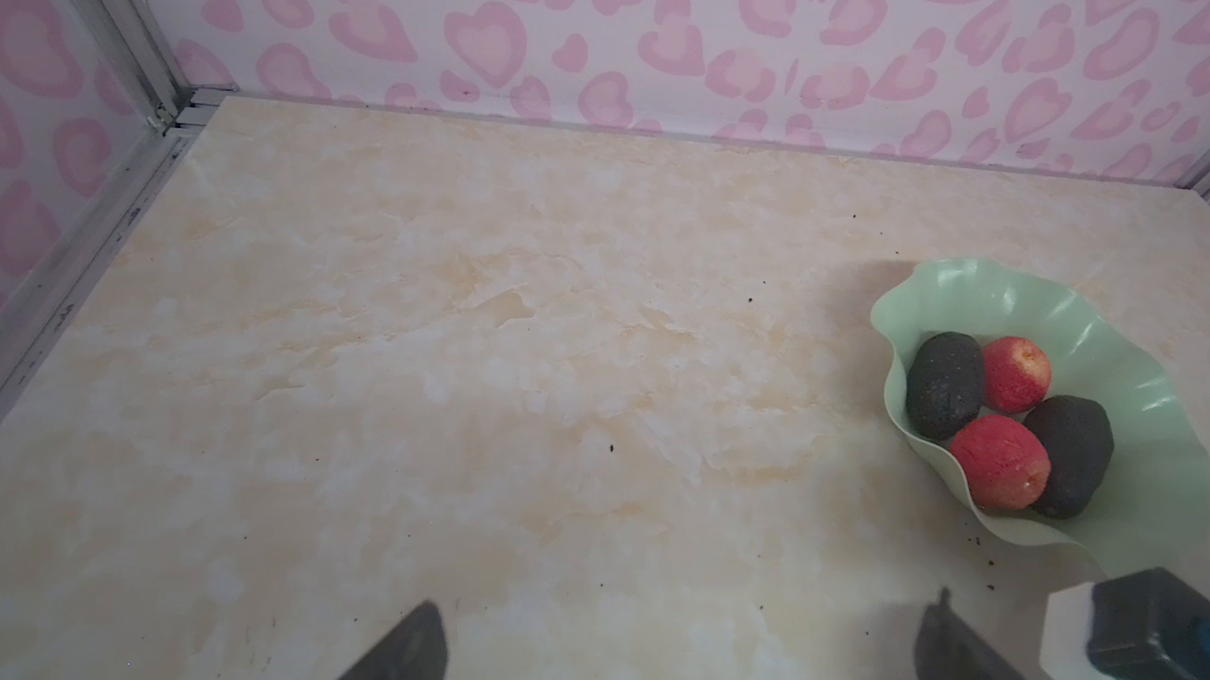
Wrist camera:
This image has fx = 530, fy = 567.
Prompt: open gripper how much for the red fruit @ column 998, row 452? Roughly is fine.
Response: Approx. 2 inches

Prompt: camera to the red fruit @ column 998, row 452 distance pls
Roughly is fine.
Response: Approx. 13 inches

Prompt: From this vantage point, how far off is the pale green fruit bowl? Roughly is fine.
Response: Approx. 13 inches

